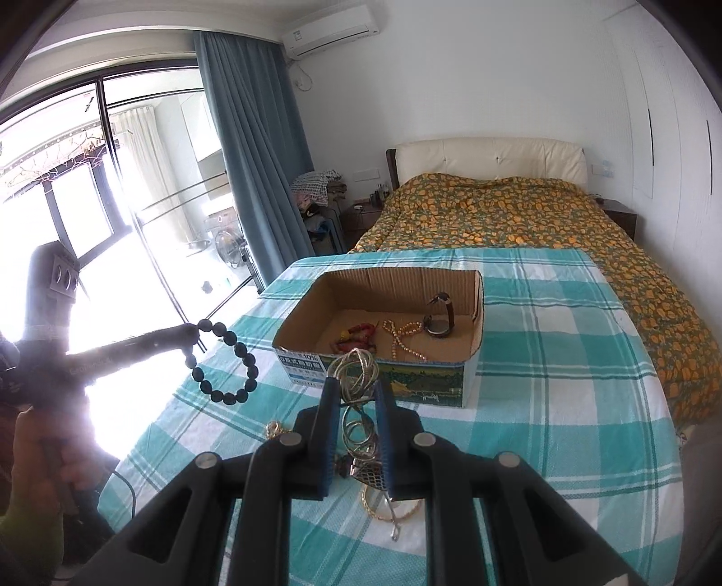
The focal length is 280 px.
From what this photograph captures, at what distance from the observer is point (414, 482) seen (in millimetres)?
62

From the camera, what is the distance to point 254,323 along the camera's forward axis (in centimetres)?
61.9

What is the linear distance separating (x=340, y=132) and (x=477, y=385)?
2.585 meters

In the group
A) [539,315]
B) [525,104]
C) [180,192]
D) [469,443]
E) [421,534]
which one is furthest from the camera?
[180,192]

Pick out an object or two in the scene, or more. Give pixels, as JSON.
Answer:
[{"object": "glossy black bead bracelet", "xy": [225, 360]}, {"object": "silver chain", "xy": [356, 373]}]

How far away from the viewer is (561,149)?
1449 millimetres

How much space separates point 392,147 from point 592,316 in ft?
7.551

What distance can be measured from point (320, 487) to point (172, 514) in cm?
3.9

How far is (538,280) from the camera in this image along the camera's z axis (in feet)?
1.619

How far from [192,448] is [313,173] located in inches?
100.85

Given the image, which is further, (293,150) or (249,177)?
(293,150)

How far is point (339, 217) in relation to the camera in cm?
245.8

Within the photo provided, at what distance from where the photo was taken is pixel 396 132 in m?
2.030

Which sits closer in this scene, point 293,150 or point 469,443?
point 469,443

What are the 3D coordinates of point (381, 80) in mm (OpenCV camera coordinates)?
(220, -1987, 1755)

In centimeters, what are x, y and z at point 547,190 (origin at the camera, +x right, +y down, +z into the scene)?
(142.1, -90.4, 155.3)

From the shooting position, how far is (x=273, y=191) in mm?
1775

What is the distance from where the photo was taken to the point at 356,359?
144 millimetres
